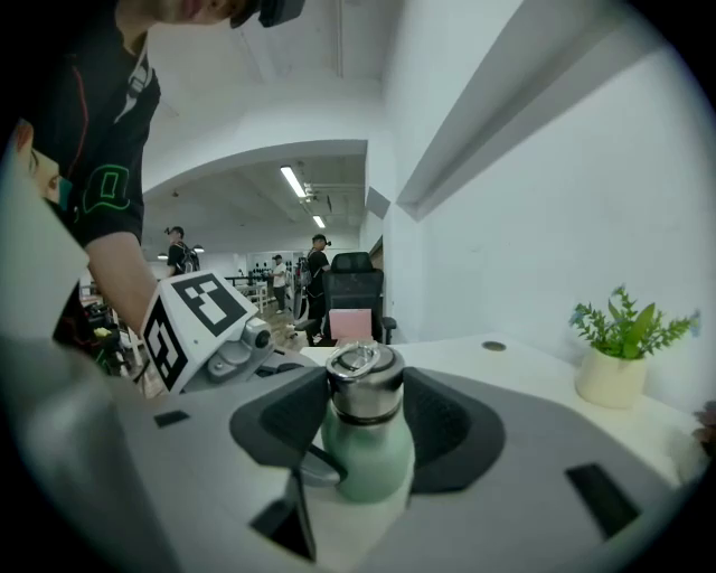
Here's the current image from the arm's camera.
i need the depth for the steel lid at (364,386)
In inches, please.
3.8
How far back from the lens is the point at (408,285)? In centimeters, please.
117.4
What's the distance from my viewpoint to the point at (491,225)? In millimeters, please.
485
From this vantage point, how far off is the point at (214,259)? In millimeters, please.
4498
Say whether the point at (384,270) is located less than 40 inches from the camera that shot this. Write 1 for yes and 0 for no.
0
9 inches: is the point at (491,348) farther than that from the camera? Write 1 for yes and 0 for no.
1
